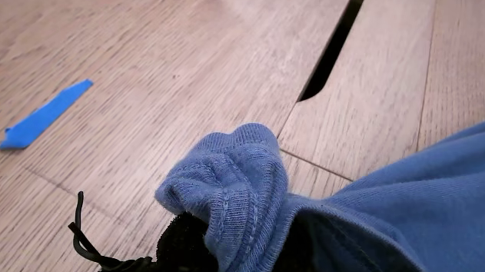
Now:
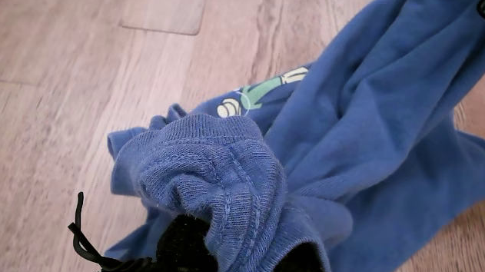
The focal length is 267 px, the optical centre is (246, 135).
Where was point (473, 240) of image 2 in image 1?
out of view
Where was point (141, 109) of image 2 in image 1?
out of view
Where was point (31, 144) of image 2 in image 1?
out of view
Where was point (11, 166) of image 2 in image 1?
out of view
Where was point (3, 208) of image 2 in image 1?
out of view
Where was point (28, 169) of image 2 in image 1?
out of view
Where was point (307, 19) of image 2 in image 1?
out of view
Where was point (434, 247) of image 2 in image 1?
out of view
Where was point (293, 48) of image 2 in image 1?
out of view
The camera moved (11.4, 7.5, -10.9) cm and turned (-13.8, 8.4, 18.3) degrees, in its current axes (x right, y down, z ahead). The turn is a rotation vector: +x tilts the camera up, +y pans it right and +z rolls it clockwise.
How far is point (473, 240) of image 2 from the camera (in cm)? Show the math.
In image 1: out of view, so can't triangulate
Estimated depth ≈ 19.8 cm
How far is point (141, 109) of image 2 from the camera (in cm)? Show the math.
In image 1: out of view, so can't triangulate
Estimated depth ≈ 22.9 cm
